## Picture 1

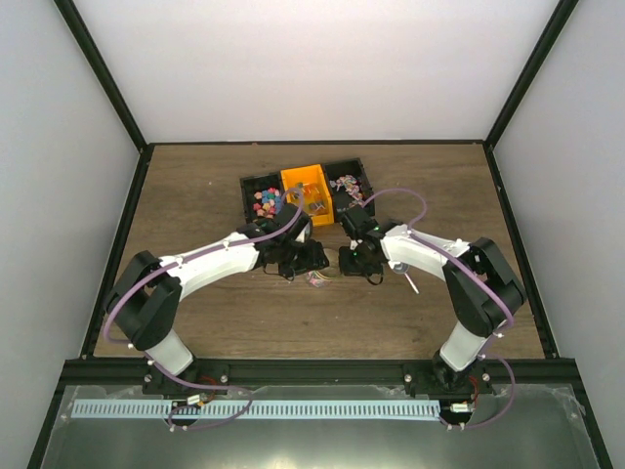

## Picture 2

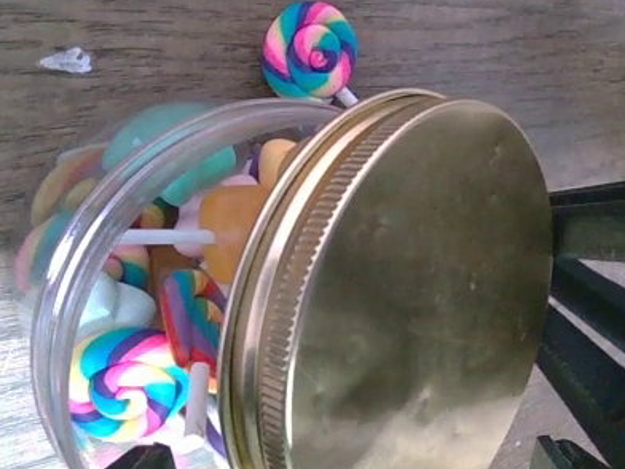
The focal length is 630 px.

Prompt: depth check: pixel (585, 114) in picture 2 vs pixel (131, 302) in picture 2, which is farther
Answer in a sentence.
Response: I'd go with pixel (585, 114) in picture 2.

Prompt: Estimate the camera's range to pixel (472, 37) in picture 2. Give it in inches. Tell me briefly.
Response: Somewhere near 8 inches.

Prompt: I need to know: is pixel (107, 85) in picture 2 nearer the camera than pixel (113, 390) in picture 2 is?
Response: no

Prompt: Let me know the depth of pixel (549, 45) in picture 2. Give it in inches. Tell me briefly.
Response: 8 inches from the camera.

